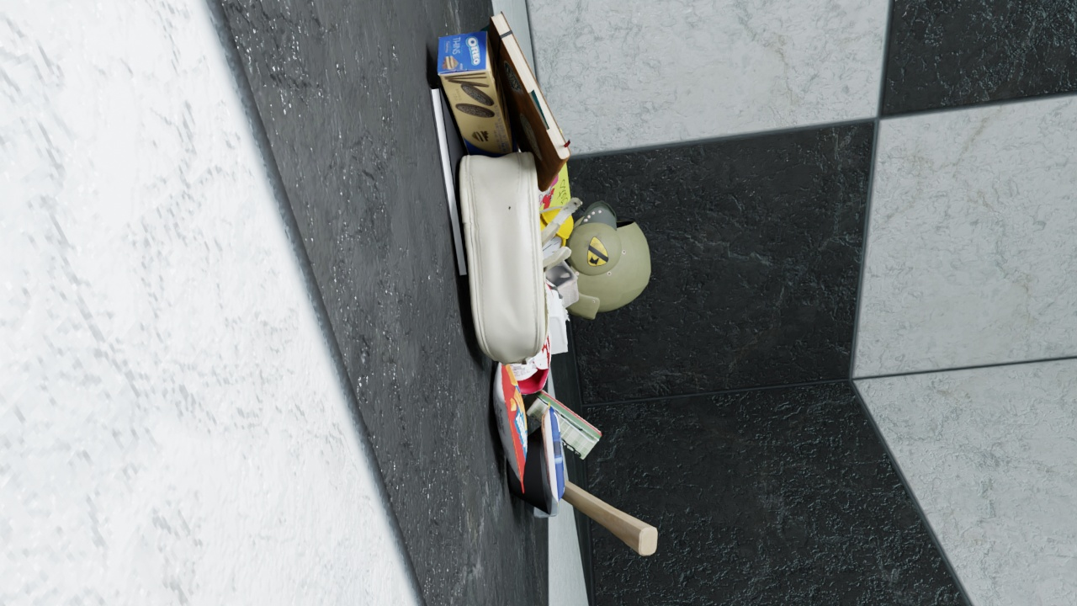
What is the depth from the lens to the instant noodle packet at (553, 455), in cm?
106.1
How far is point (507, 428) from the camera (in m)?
0.997
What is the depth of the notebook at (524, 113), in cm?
88.3
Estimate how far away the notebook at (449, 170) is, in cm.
90.5
